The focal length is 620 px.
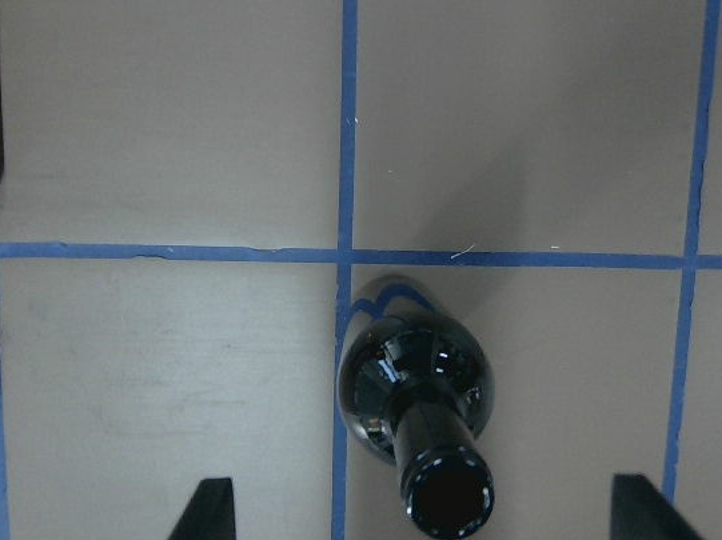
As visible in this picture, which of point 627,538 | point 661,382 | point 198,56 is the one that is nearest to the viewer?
point 627,538

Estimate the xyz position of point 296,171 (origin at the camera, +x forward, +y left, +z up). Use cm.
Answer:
(41.7, 4.3, 6.7)

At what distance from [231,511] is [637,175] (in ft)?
1.22

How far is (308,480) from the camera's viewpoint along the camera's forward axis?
445 millimetres

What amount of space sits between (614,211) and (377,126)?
0.17 metres

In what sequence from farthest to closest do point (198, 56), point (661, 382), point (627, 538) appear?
1. point (661, 382)
2. point (198, 56)
3. point (627, 538)

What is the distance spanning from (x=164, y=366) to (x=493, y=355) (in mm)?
230

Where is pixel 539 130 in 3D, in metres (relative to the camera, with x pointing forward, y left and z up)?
(0.414, -0.121, 0.095)

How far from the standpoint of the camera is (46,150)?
41.4 cm

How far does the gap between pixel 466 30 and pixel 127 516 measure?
0.41 metres

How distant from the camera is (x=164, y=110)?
1.350 ft

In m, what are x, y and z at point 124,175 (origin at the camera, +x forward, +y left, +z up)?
(0.417, 0.158, 0.064)

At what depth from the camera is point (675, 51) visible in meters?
0.41

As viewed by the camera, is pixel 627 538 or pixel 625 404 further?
pixel 625 404

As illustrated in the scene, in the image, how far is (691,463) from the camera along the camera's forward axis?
0.45 meters

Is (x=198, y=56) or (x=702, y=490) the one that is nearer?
(x=198, y=56)

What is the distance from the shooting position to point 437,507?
0.19m

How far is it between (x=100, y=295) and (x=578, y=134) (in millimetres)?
344

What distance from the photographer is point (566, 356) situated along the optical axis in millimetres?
435

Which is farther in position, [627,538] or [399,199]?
[399,199]

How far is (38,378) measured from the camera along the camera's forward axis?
434mm

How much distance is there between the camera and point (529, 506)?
0.45 metres

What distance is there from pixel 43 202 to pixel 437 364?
0.30 meters
